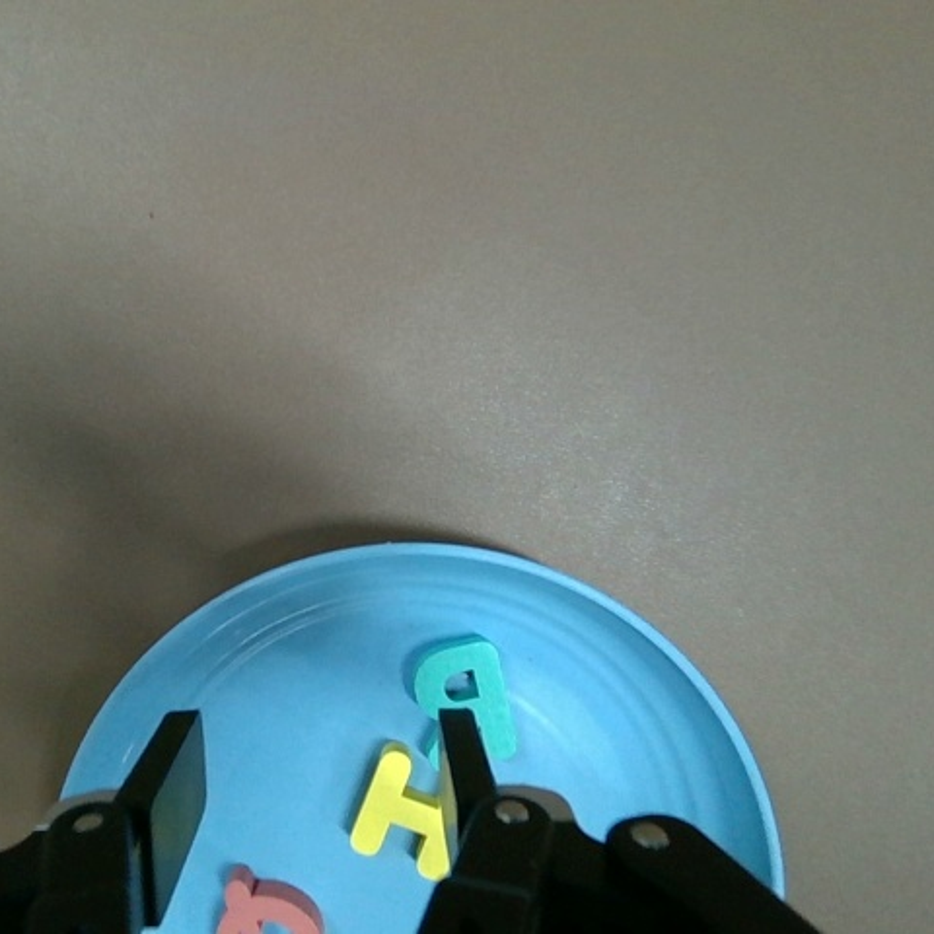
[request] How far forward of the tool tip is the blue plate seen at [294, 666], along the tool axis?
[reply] ~1.9 inches
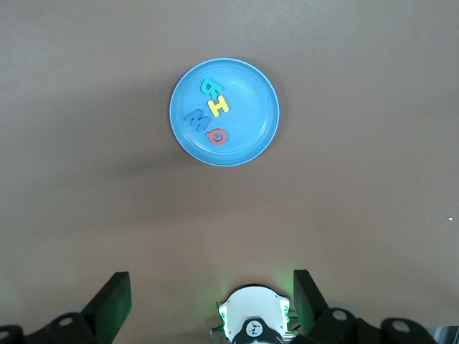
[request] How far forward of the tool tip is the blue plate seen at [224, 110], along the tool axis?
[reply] ~14.5 inches
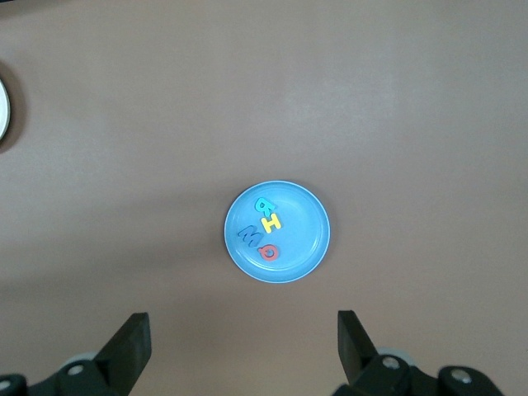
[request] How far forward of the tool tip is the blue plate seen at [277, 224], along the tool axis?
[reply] ~17.6 inches
